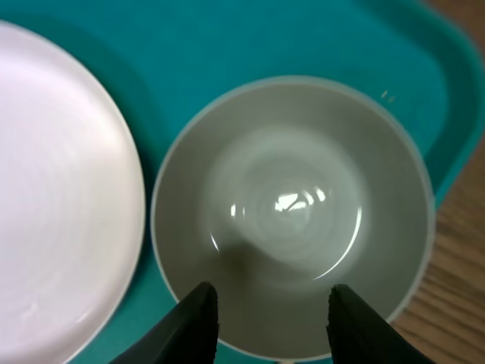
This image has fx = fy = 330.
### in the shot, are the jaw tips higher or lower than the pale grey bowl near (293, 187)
lower

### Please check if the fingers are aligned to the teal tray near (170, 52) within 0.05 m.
no

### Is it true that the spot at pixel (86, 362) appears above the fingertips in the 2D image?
no

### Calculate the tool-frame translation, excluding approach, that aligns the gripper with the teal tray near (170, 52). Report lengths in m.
left: 0.059 m, up: 0.060 m

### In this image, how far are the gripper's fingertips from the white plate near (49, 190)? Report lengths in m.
0.152 m

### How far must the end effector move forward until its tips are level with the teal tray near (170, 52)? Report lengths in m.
0.129 m

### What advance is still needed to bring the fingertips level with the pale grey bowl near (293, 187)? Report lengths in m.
0.094 m

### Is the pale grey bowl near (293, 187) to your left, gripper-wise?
no

